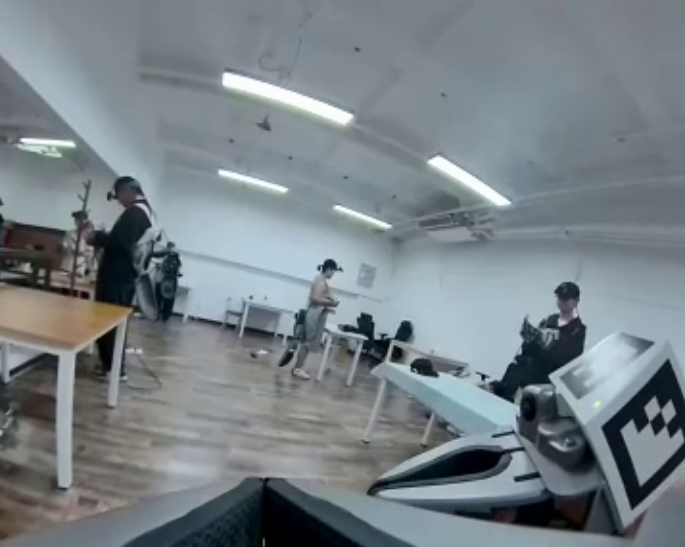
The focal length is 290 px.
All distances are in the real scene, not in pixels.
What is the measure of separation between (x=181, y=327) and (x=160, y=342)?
55.59 inches

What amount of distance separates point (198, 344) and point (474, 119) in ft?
15.76

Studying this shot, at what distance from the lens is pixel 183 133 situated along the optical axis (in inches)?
171.37

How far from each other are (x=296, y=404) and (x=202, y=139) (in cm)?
450.5

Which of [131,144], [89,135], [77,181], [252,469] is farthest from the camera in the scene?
[77,181]

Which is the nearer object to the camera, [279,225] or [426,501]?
[426,501]

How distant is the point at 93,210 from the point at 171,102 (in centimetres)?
288.1

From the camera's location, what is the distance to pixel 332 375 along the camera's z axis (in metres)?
4.57

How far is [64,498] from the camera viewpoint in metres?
0.63

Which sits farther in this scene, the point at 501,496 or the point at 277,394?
the point at 277,394

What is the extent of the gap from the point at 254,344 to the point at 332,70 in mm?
4334

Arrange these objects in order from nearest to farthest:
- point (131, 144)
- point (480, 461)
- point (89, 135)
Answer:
point (480, 461)
point (89, 135)
point (131, 144)

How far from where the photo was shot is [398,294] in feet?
22.83

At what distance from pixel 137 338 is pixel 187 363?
1.05 meters

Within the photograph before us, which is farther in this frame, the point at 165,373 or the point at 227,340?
the point at 227,340

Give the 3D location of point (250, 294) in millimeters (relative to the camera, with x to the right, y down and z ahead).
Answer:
(-1896, 407, 5834)

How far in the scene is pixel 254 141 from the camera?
453.3cm

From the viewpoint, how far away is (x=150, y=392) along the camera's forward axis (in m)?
1.94

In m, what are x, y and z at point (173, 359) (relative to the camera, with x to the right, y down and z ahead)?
(-1.965, 0.982, 2.904)

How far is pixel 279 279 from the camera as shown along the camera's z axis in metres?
6.08

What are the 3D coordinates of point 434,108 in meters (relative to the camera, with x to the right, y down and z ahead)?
(1.153, -1.974, 3.458)

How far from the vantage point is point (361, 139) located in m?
4.15

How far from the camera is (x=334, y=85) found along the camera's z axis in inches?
131.39
